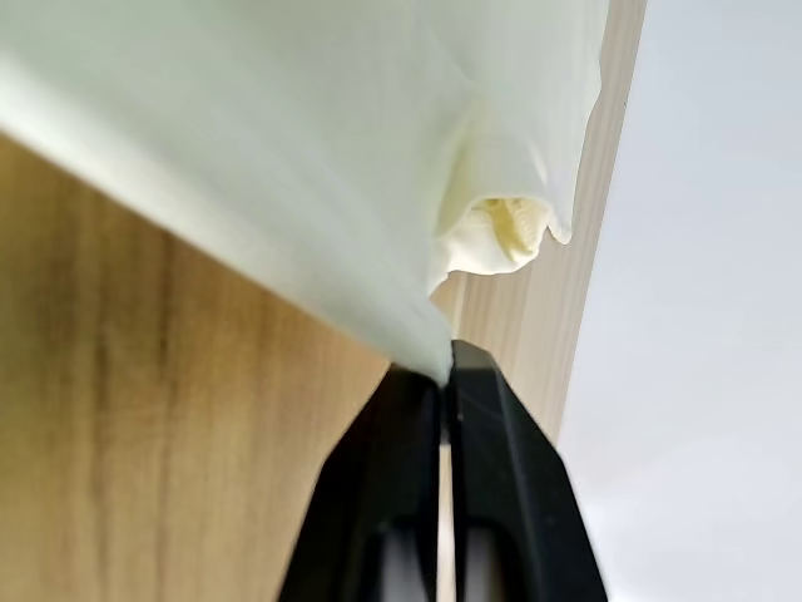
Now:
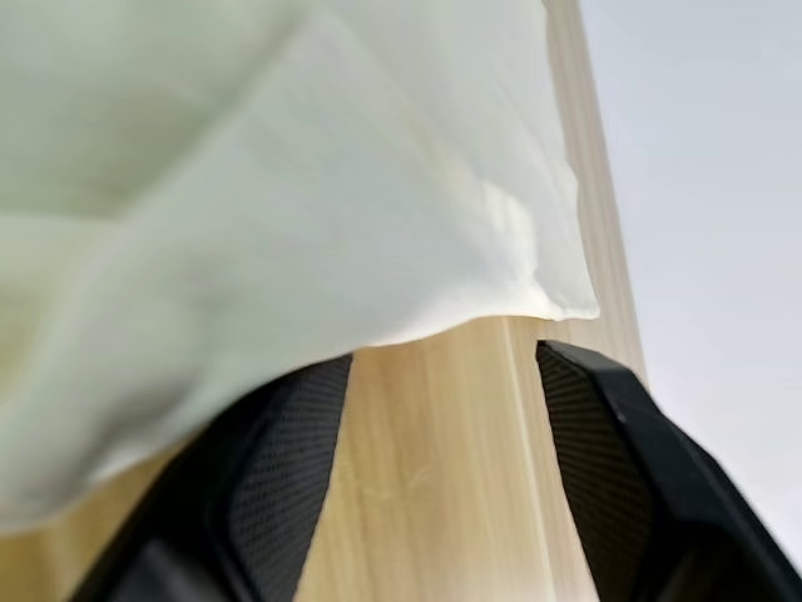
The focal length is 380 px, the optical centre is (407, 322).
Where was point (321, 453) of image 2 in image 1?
on the gripper
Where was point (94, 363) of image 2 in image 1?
out of view
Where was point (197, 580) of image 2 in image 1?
on the gripper
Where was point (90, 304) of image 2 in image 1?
out of view
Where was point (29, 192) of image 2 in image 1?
out of view
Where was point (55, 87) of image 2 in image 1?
out of view
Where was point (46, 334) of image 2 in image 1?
out of view
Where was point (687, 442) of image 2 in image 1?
on the gripper
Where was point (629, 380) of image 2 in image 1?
on the gripper
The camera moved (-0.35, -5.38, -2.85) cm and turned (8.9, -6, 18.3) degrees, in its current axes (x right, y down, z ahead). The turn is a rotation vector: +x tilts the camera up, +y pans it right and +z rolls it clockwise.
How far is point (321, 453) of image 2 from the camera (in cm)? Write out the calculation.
Same point in image 1: it moves with the camera, so can't triangulate
Estimated depth ≈ 7.8 cm
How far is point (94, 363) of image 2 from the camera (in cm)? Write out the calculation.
Same point in image 1: out of view, so can't triangulate
Estimated depth ≈ 8.7 cm
